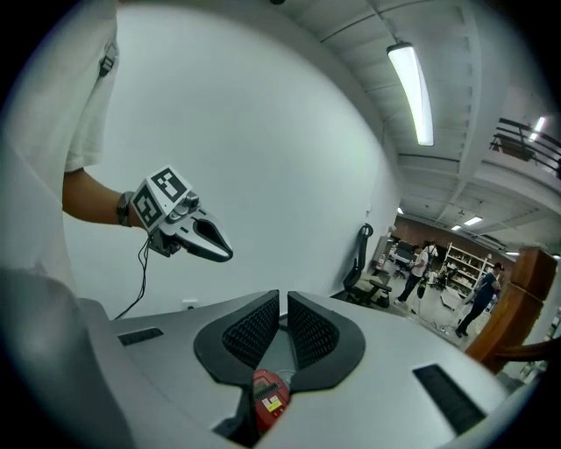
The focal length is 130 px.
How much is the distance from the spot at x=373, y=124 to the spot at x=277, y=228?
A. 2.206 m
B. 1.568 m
B.

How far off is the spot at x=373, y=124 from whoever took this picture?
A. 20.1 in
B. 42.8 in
B.

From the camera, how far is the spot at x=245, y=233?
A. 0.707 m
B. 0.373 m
A.

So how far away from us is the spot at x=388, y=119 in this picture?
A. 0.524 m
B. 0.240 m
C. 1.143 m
C.

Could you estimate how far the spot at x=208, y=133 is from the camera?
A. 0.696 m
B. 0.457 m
B.

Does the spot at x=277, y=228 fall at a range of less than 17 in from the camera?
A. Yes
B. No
B.

